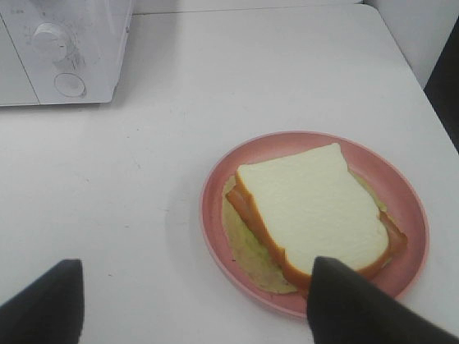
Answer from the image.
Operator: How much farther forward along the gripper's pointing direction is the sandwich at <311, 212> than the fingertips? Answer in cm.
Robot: 22.1
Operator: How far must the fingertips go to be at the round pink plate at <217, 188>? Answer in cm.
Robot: 29.9
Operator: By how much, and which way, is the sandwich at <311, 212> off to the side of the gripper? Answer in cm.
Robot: 10.5 right
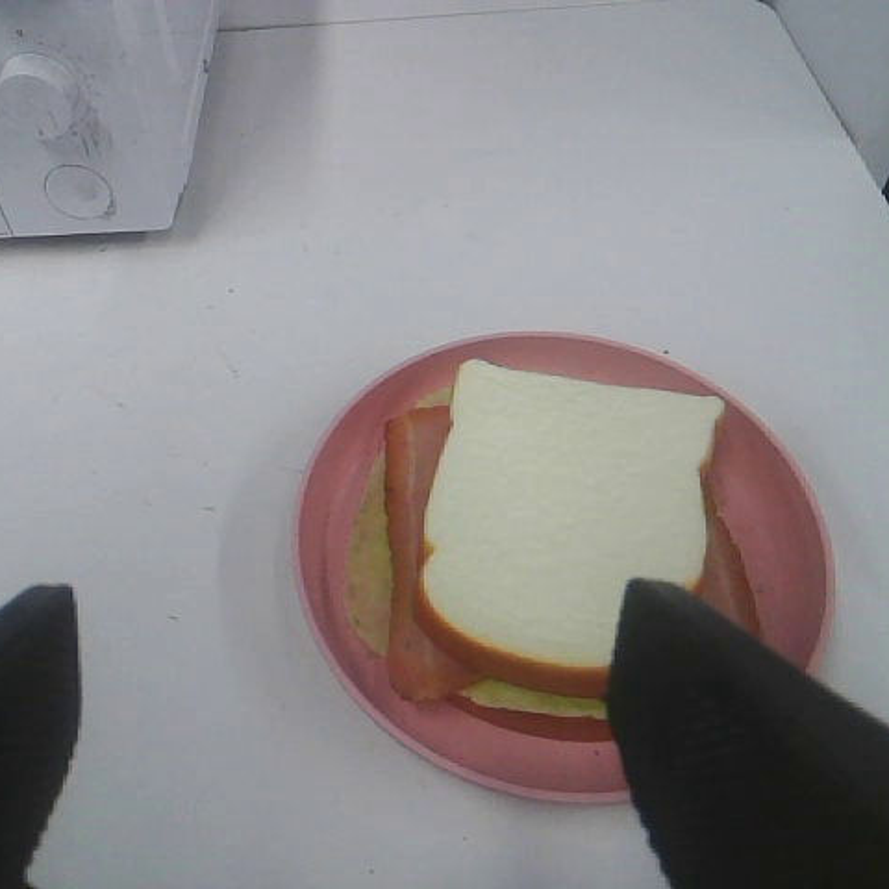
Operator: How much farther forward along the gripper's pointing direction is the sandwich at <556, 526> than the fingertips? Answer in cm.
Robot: 20.3
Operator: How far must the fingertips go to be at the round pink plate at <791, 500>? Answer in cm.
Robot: 31.6
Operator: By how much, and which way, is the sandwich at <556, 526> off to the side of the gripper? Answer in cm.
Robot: 8.3 right
